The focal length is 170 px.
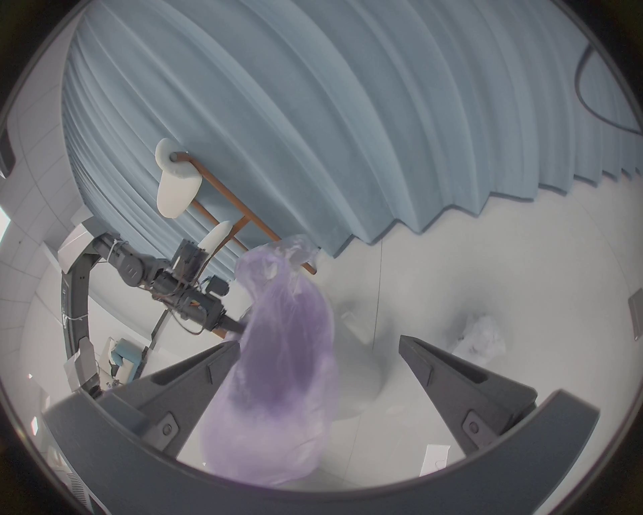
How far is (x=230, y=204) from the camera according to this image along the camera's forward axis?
73.3 centimetres

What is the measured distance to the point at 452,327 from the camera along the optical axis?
13.31 inches

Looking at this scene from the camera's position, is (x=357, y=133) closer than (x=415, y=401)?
No

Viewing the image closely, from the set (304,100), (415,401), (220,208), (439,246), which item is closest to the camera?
(415,401)

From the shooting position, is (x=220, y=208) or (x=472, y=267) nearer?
(x=472, y=267)

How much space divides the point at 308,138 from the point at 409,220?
410 mm

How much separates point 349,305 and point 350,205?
33.0cm

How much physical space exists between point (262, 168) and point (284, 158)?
3.23 inches

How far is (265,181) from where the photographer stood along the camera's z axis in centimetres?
55.3

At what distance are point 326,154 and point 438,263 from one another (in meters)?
0.460

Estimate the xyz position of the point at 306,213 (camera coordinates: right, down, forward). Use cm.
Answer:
(-5.1, -16.7, 63.7)

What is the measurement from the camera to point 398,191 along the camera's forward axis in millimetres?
494

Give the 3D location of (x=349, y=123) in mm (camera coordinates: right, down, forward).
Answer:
(82, -380, 410)

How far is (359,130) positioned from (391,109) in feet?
0.399

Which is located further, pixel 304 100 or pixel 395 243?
pixel 395 243

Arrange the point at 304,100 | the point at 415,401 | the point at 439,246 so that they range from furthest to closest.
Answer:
the point at 439,246, the point at 304,100, the point at 415,401

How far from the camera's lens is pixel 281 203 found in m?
0.674

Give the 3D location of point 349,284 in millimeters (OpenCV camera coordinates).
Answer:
(107, 96, 625)

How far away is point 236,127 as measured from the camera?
1.426 ft

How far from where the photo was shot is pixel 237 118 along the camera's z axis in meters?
0.422

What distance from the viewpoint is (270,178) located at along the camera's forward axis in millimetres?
544

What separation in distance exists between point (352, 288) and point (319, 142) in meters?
0.477

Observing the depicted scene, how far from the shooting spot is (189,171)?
427 mm
